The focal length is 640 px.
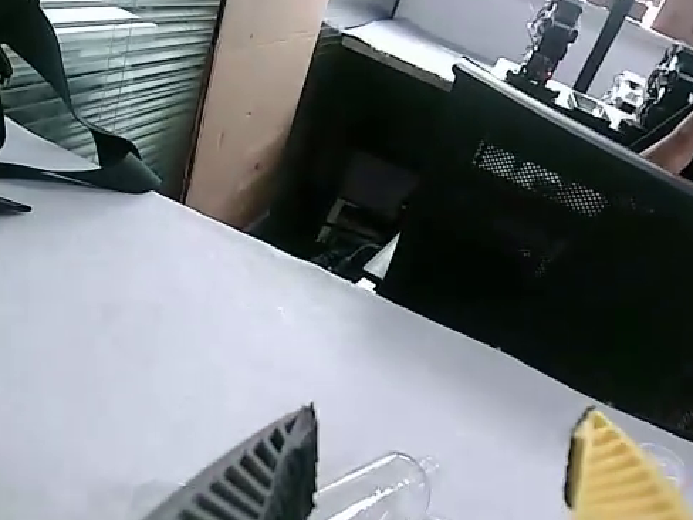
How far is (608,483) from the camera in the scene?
0.331 feet

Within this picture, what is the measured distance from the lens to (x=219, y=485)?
94 millimetres

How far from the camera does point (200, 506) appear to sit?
90 millimetres

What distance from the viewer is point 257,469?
0.098m
